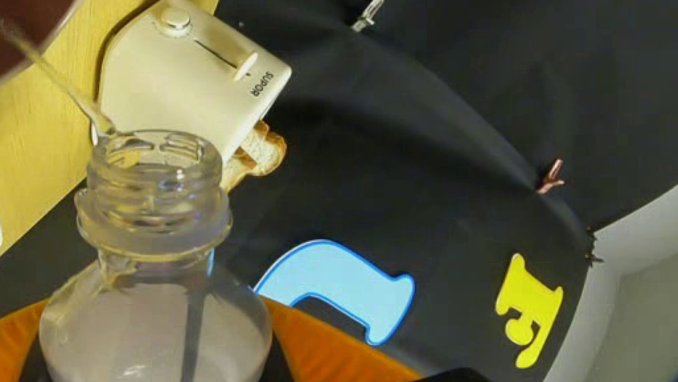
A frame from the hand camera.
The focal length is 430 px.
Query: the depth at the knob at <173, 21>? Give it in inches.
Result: 13.9in.
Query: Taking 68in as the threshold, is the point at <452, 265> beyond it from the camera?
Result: No.
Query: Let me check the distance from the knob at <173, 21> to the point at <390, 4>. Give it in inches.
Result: 29.3in.
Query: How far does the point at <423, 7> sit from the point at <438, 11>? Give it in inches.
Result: 1.5in.
